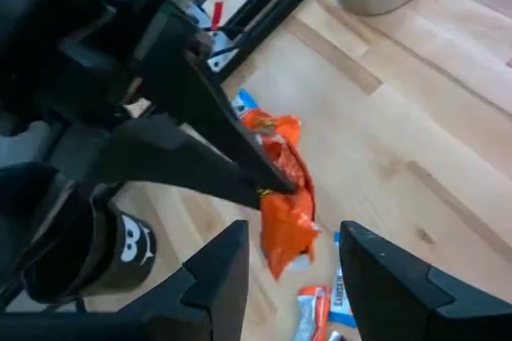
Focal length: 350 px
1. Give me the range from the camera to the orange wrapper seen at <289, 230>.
Depth: 12.7 centimetres.
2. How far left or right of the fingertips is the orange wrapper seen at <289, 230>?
It comes to 0.3 centimetres to the left.
